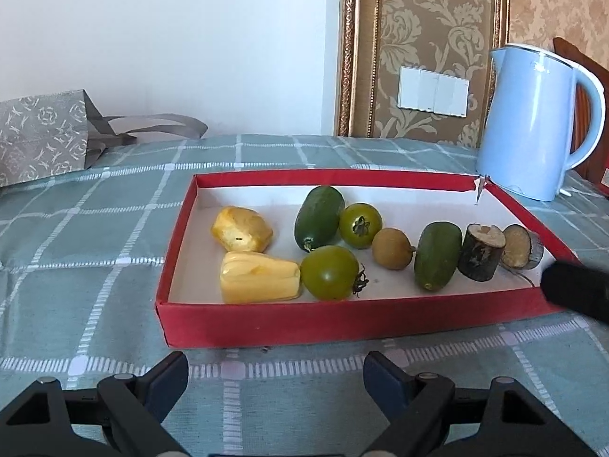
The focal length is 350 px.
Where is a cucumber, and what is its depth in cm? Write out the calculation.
Location: (316, 228)
Edges: (297, 213), (338, 224)
Apparent span = sqrt((338 - 297)**2 + (224 - 213)**2) = 42 px
True span ~ 3.2 cm
Depth = focal length * true span / apparent span = 350 * 3.2 / 42 = 26.7 cm
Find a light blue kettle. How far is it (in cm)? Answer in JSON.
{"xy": [524, 151], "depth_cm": 40.3}
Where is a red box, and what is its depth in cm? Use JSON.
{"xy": [190, 311], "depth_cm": 17.1}
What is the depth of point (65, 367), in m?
0.170
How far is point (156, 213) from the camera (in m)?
0.330
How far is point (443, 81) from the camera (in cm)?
60.8
